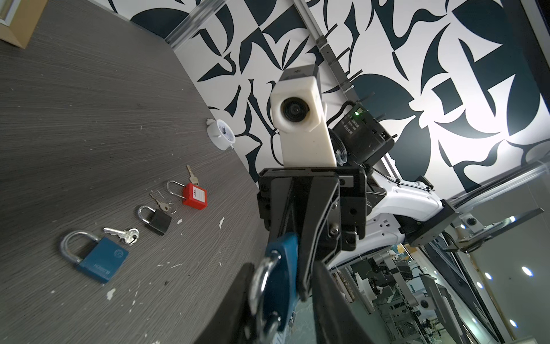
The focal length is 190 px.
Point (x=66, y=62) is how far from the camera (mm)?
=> Around 314 millimeters.
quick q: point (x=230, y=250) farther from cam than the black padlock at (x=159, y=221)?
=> Yes.
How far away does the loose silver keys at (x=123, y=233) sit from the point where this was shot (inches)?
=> Around 10.3 inches.
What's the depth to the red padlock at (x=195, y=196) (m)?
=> Around 0.389 meters.
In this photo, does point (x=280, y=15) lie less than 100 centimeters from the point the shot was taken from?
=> Yes.
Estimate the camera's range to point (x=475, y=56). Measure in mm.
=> Around 602 millimeters.
